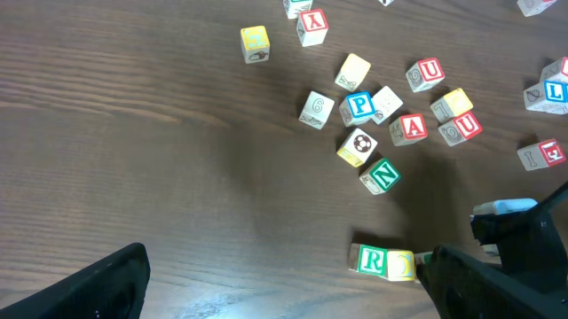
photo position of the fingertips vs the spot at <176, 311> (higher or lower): higher
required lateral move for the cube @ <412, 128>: right
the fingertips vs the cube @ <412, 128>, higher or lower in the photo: lower
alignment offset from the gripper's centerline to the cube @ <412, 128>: right: 14.9 centimeters / down: 4.4 centimeters
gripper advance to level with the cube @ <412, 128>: 25.1 centimeters
